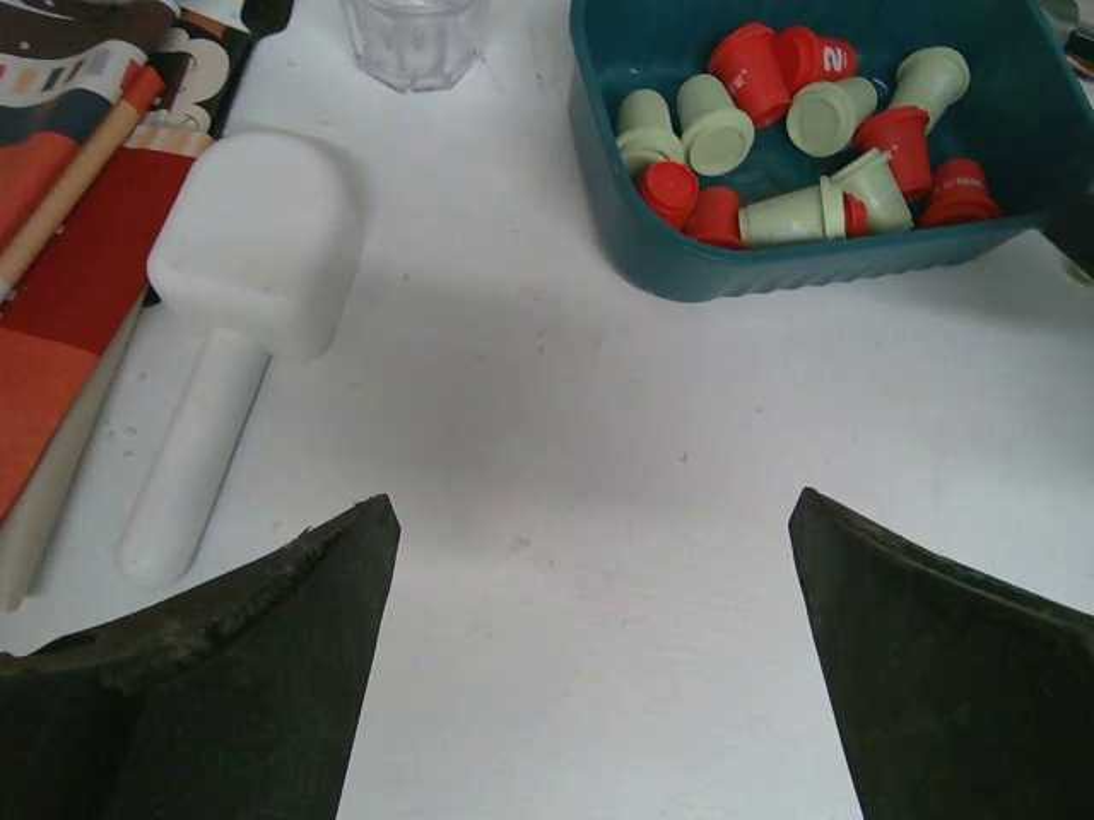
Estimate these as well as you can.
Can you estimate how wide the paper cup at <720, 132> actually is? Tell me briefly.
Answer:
Approximately 1.2 in.
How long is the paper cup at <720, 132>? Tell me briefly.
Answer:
About 1.9 in, I think.
